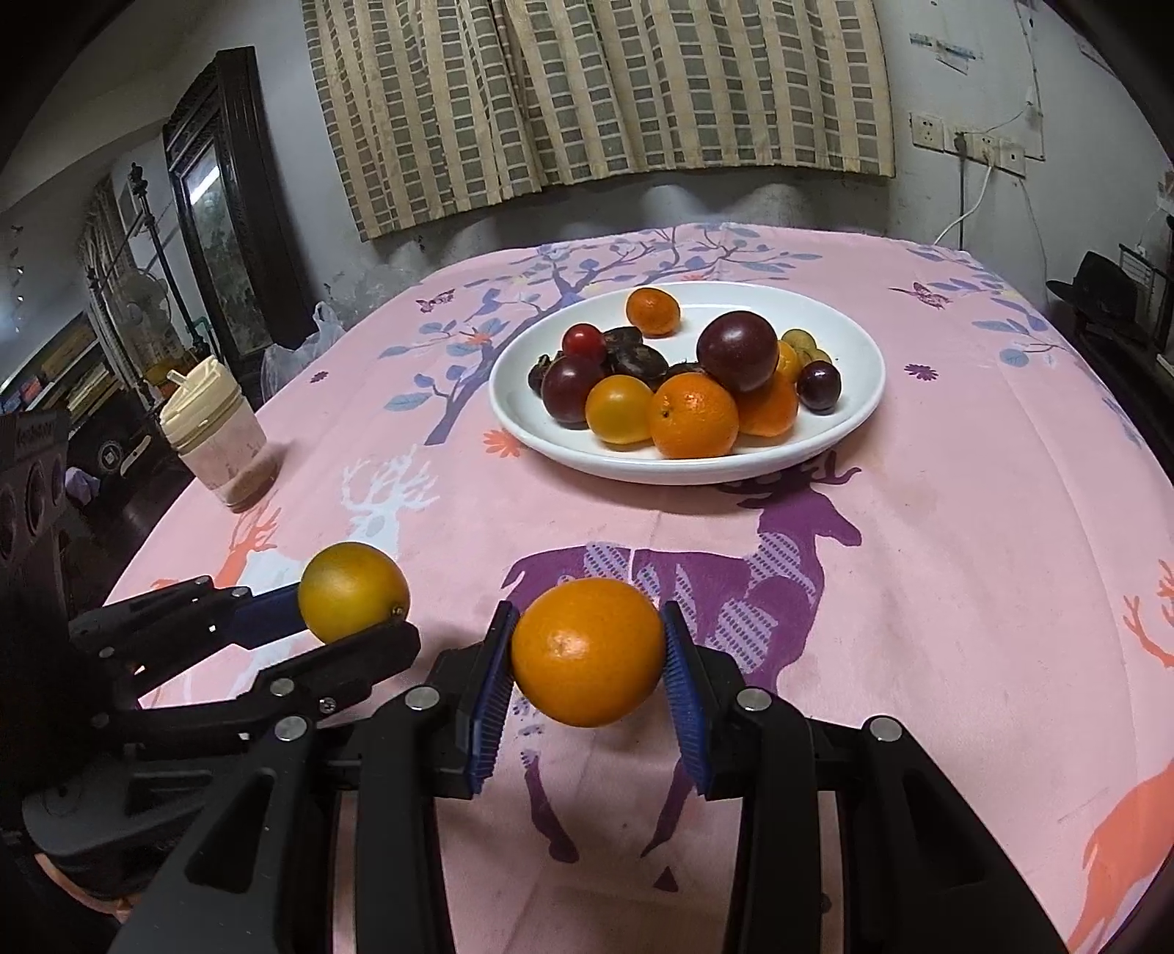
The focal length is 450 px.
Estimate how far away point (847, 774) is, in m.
0.063
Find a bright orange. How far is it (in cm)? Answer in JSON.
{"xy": [588, 649], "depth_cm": 9.4}
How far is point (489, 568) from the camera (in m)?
0.212
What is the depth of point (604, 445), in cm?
25.2
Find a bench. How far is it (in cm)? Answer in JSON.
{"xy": [954, 585], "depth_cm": 14.5}
